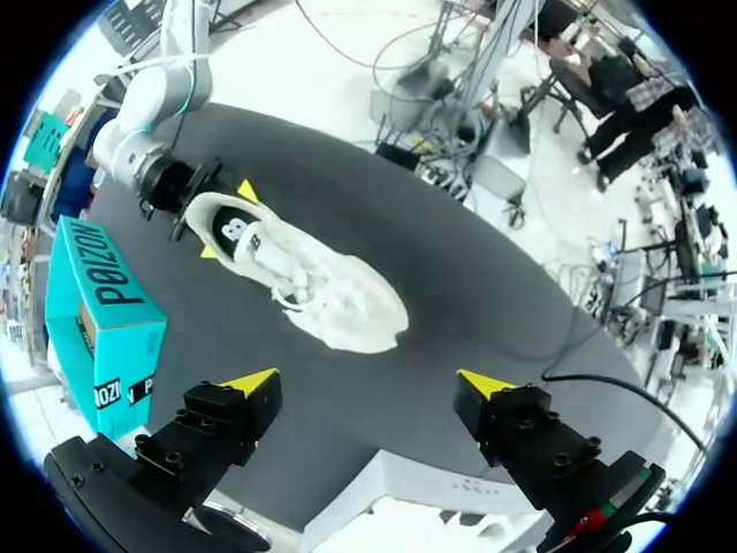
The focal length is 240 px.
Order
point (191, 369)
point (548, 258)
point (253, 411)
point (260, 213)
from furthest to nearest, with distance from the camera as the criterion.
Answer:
point (548, 258)
point (191, 369)
point (260, 213)
point (253, 411)

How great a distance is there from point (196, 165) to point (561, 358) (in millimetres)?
750

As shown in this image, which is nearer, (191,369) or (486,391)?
(486,391)

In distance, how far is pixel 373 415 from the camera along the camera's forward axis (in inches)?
12.18

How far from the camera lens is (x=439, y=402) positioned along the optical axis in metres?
0.312

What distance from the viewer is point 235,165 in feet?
1.068

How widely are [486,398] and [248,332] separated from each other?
1.058 feet

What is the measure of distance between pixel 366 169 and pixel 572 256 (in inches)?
58.34

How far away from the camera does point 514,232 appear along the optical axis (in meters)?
1.104

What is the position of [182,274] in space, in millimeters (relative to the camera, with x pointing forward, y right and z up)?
(315, -309, 13)

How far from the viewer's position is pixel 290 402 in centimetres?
30.8

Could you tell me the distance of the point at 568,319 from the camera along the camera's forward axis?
323 mm

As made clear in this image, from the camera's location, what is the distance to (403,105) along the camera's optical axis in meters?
0.800

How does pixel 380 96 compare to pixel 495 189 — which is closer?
pixel 380 96

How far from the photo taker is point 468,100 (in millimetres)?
729

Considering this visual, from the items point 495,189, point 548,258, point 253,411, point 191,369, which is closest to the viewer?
point 253,411

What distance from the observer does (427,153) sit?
98.0cm

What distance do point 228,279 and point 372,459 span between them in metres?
0.348

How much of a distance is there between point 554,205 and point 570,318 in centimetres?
123.1

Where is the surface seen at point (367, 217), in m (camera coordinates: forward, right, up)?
(0.324, -0.002, 0.089)

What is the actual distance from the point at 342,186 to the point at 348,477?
454 mm

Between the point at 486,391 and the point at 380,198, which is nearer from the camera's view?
the point at 486,391

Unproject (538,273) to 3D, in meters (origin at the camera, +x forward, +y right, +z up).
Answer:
(0.325, 0.273, 0.015)
